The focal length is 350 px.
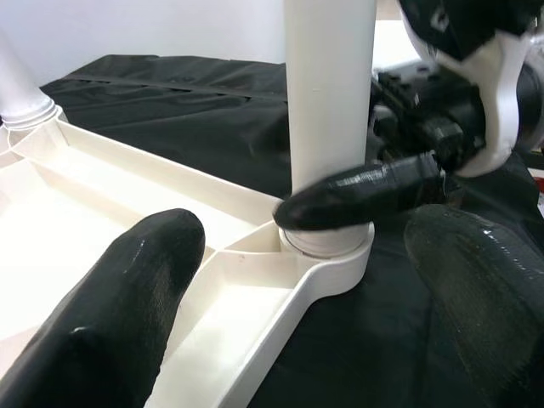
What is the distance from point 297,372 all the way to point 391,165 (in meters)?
0.114

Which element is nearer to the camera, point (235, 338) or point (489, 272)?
point (489, 272)

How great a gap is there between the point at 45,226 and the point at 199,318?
0.570ft

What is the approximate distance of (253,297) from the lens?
0.684ft

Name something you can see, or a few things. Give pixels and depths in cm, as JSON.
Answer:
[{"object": "leg", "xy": [330, 103], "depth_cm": 14.4}]

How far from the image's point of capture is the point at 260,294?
210 millimetres

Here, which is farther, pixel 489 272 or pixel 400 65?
pixel 400 65

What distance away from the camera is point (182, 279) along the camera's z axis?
8.5 centimetres

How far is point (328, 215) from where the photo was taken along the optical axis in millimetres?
146

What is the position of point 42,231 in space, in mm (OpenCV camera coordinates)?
(-187, 22, 278)

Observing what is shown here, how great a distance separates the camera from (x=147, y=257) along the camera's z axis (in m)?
0.071

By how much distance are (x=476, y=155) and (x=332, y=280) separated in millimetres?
99

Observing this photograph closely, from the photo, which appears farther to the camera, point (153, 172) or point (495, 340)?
point (153, 172)

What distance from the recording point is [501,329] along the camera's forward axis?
64 mm

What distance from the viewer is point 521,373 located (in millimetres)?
60

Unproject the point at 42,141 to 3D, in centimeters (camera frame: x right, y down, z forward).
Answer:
(-23.5, -6.3, 34.9)

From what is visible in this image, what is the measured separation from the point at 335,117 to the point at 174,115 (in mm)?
315

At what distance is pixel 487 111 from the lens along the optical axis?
5.88 inches
